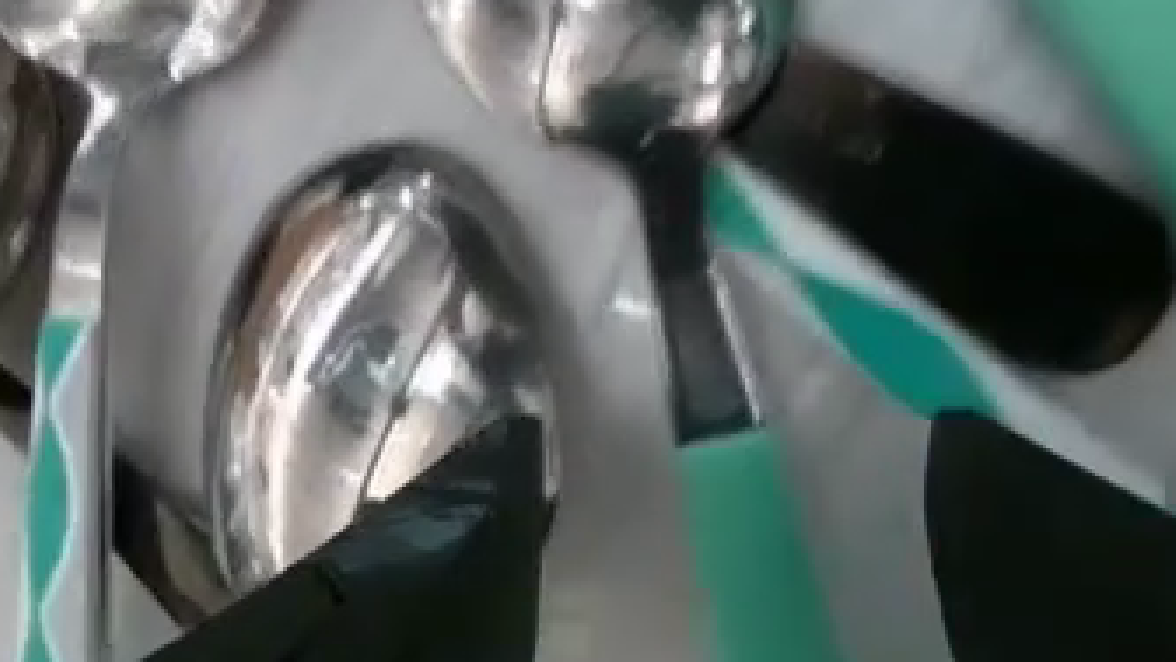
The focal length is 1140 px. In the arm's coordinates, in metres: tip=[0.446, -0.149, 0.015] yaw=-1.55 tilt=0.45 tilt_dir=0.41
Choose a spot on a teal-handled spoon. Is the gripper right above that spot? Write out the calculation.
Teal-handled spoon: at (764, 600)
Where the gripper would land: (721, 472)
Gap right in the image ≈ 0.004 m
Gap up in the image ≈ -0.012 m
Image right, in the arm's axes = (cos(yaw), sin(yaw)) = (cos(-1.55), sin(-1.55)) = (0.021, -1.000)
Image up, in the arm's axes = (-sin(yaw), cos(yaw)) = (1.000, 0.021)
Move = gap right × image right + gap up × image up = 0.004 × (0.021, -1.000) + (-0.012) × (1.000, 0.021) = (-0.012, -0.004) m
Target = tip + move = (0.446, -0.149) + (-0.012, -0.004) = (0.434, -0.153) m
Distance to move = √((-0.012)² + (-0.004)²) = 0.013 m
Lined up (within 0.02 m)? 0.013 < 0.02, so yes
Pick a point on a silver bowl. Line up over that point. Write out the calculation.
Silver bowl: at (379, 352)
Where the gripper would land: (721, 472)
Gap right in the image ≈ -0.036 m
Gap up in the image ≈ 0.012 m
Image right, in the arm's axes = (cos(yaw), sin(yaw)) = (cos(-1.55), sin(-1.55)) = (0.021, -1.000)
Image up, in the arm's axes = (-sin(yaw), cos(yaw)) = (1.000, 0.021)
Move = gap right × image right + gap up × image up = -0.036 × (0.021, -1.000) + 0.012 × (1.000, 0.021) = (0.011, 0.036) m
Target = tip + move = (0.446, -0.149) + (0.011, 0.036) = (0.457, -0.113) m
Distance to move = √(0.011² + 0.036²) = 0.038 m
Lined up already (within 0.02 m)? 0.038 ≥ 0.02, so no
